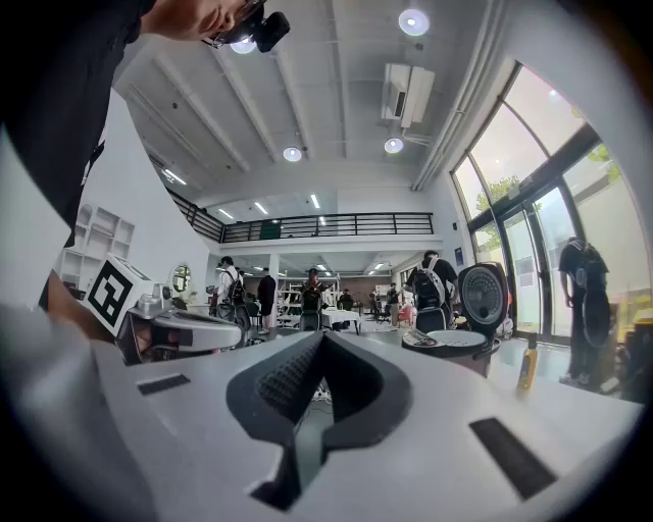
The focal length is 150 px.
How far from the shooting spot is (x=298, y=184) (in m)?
5.38

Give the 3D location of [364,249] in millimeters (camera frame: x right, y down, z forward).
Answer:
(1089, -247, 4411)

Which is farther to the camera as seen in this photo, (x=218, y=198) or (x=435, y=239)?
(x=218, y=198)

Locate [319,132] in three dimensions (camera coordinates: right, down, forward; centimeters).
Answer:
(-24.2, -406.2, 415.9)

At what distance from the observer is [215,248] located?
495.0cm

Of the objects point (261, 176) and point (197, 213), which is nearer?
point (197, 213)

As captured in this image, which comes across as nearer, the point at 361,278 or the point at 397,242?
the point at 397,242

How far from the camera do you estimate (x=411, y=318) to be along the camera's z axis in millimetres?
5392

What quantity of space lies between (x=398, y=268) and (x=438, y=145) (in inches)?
201.37

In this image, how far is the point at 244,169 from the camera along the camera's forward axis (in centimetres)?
530.2

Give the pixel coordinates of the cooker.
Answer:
(460, 345)

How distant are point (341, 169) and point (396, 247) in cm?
344.1

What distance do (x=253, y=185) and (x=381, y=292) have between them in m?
7.37

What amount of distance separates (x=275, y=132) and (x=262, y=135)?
1.539ft

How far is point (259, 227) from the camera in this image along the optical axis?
530.1cm

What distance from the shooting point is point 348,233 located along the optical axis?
4875mm

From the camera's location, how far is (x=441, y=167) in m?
3.62

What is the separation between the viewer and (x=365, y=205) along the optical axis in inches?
194.14
